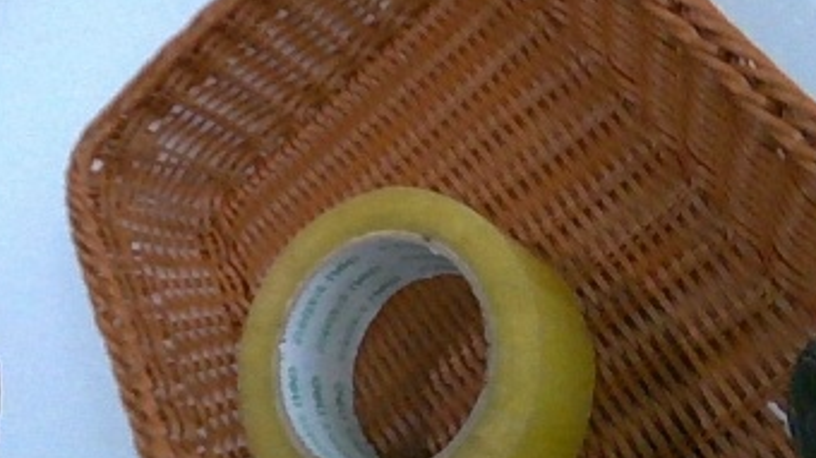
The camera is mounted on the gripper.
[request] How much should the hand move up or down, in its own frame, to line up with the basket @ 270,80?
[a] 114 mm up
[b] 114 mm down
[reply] [b] 114 mm down
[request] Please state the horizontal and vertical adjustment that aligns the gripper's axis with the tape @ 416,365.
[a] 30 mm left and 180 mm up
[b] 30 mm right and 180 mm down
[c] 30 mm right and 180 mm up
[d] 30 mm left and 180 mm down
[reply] [b] 30 mm right and 180 mm down
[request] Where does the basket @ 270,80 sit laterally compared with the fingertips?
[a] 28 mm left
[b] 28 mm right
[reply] [a] 28 mm left
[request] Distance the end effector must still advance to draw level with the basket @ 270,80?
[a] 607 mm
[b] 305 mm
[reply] [b] 305 mm
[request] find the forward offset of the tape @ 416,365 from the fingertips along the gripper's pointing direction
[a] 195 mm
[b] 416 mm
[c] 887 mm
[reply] [a] 195 mm
